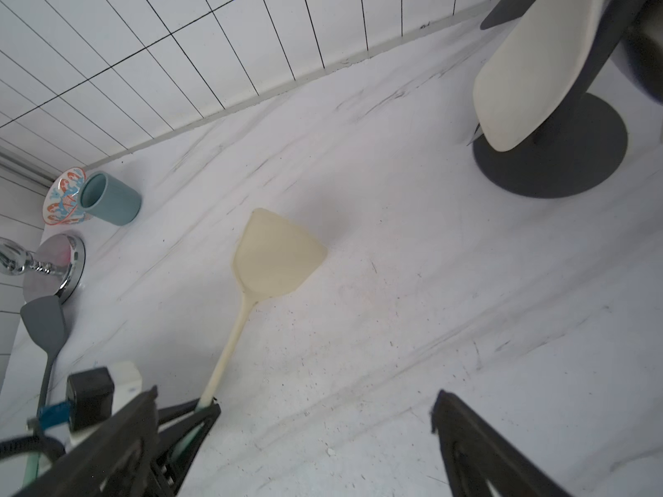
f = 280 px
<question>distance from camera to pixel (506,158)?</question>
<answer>356 millimetres.</answer>
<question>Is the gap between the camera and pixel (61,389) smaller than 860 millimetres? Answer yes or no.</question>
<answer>Yes.</answer>
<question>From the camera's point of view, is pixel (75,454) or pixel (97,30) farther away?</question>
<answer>Pixel (97,30).</answer>
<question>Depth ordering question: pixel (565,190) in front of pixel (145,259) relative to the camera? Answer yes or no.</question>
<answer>Yes.</answer>
